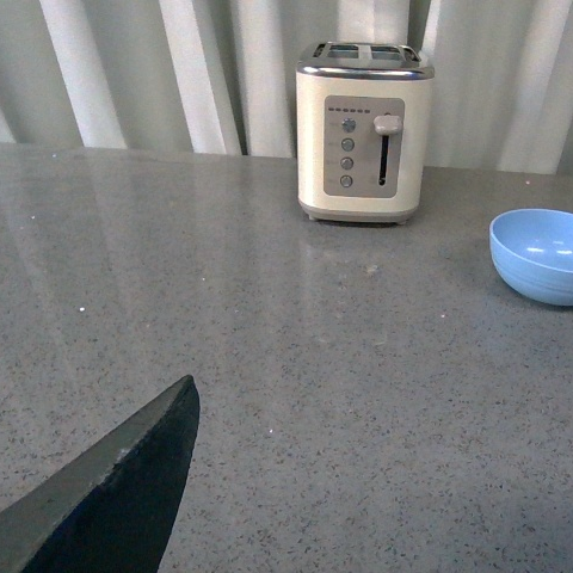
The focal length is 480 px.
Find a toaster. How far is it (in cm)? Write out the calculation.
Location: (363, 94)
Edges: (298, 130), (426, 134)
Size in the image = sqrt((426 - 298)^2 + (134 - 130)^2) = 128 px
Actual size: about 14.1 cm
Depth = focal length * actual size / size in the image = 480 * 14.1 / 128 = 52.9 cm
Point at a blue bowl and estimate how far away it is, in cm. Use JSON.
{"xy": [565, 259], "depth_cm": 49.4}
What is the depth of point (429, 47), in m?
0.670
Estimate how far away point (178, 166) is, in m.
0.749
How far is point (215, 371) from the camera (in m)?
0.361
